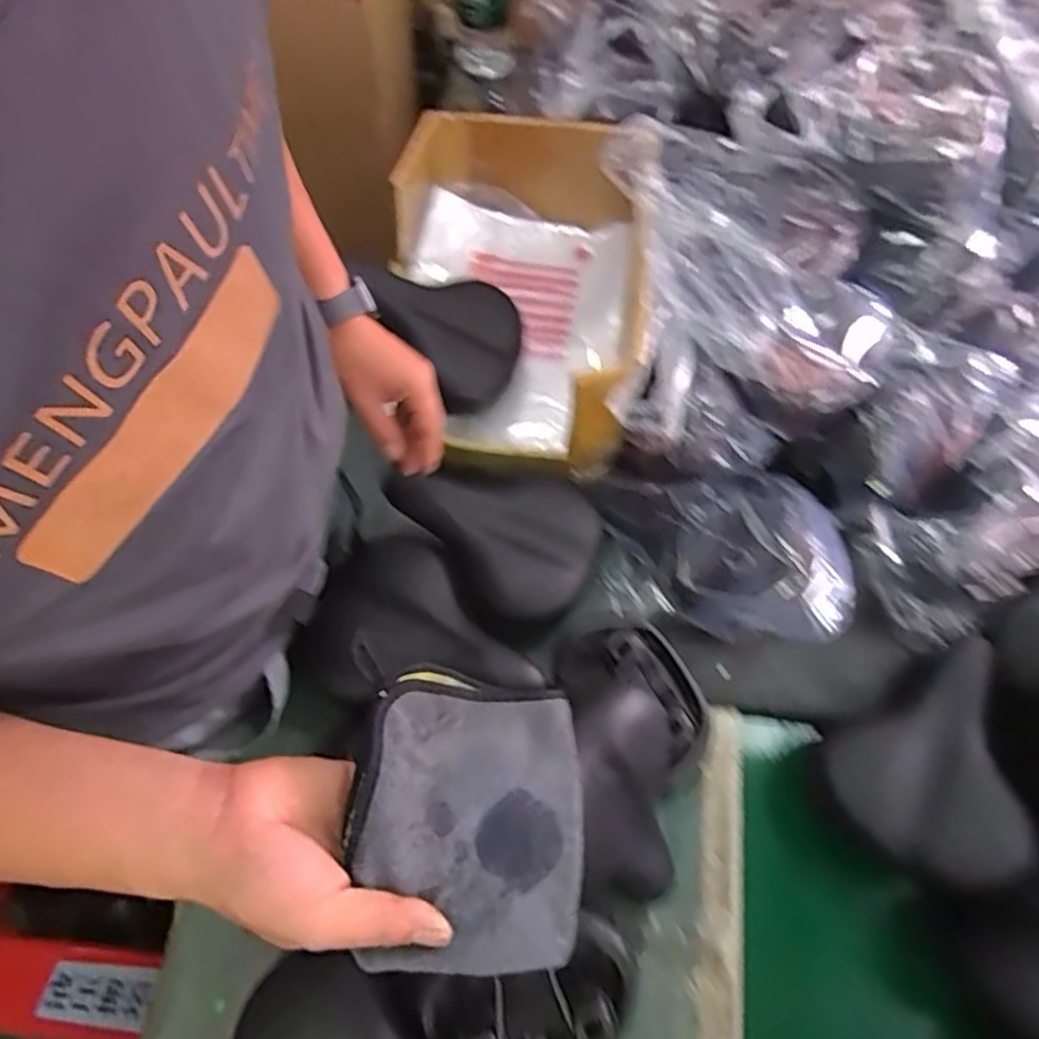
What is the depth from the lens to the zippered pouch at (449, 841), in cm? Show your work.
Edges: (447, 670), (447, 976)
Actual size across the view ≈ 17.2 cm
Size in pixels = 976 - 670 = 306 px
Focal length ≈ 690 px
Depth = focal length × actual size / size in pixels = 690 × 17.2 / 306 = 38.8 cm
